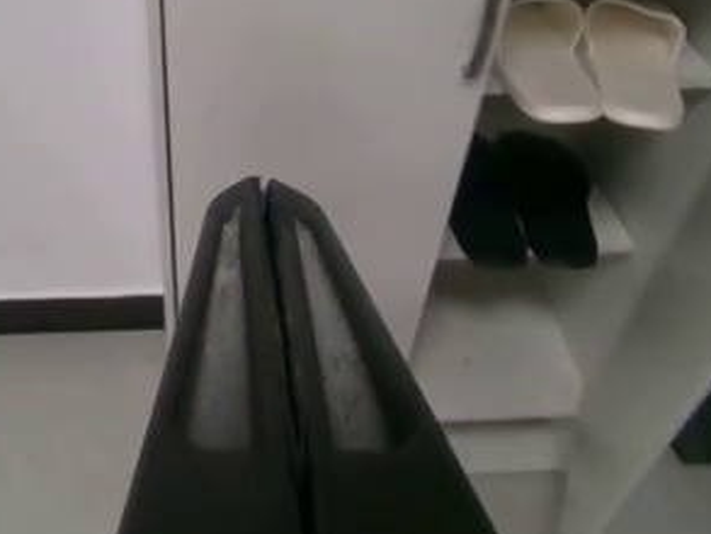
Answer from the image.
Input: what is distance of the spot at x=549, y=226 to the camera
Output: 88.6 centimeters
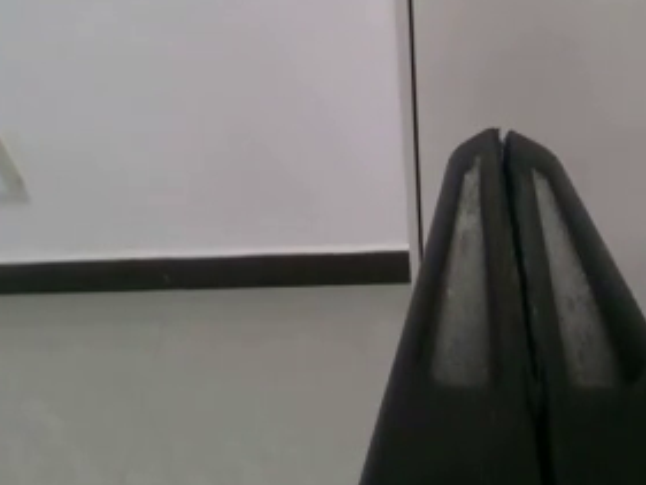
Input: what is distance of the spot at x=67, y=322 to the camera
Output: 119.6 centimeters
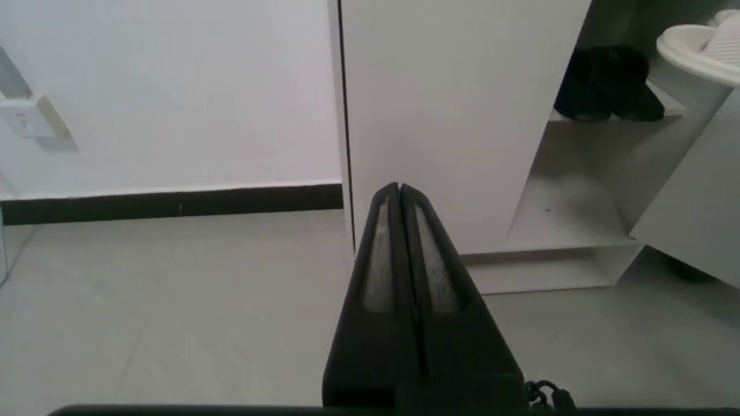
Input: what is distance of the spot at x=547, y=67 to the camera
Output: 40.4 centimeters
